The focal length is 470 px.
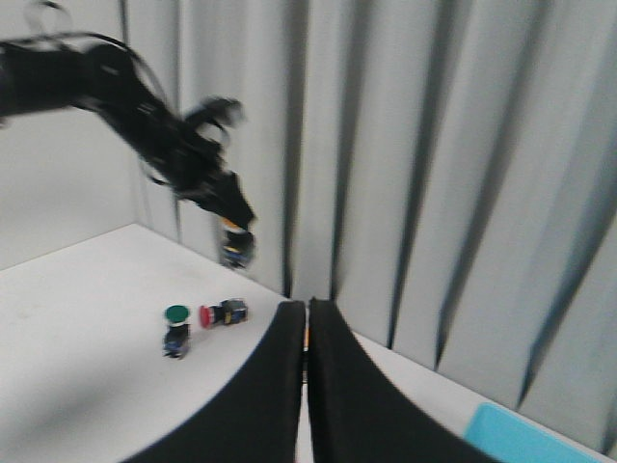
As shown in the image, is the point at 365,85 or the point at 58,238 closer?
the point at 365,85

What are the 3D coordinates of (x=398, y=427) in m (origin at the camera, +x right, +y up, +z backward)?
(0.013, -0.028, -0.064)

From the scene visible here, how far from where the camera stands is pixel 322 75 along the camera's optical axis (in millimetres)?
686

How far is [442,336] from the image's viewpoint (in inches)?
30.14

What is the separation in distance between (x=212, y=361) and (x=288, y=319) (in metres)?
0.690

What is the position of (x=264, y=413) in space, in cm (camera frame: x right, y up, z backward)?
(-0.6, -2.7, -6.8)

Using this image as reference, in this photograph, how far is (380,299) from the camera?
785 mm

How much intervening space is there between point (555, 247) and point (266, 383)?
60.2cm

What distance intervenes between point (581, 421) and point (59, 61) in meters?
0.761

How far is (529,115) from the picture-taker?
0.556 meters

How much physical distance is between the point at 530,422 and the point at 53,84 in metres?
0.740

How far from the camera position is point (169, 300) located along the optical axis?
87.0 cm

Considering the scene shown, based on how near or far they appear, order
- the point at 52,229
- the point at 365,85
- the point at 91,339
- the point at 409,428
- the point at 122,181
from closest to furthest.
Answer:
the point at 409,428, the point at 365,85, the point at 91,339, the point at 52,229, the point at 122,181

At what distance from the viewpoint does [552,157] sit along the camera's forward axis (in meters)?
0.541

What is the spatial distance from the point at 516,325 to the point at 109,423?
0.557 meters

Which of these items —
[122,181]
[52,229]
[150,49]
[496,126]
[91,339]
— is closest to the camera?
[496,126]

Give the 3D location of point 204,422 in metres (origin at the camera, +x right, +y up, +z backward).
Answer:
(-0.014, -0.027, -0.065)

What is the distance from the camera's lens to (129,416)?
2.102 ft

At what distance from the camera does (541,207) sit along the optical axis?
0.567 m

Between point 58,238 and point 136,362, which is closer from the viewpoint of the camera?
point 136,362

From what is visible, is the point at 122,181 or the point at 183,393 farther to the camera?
the point at 122,181

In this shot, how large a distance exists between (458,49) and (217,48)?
0.417 m

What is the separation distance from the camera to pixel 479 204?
648 millimetres
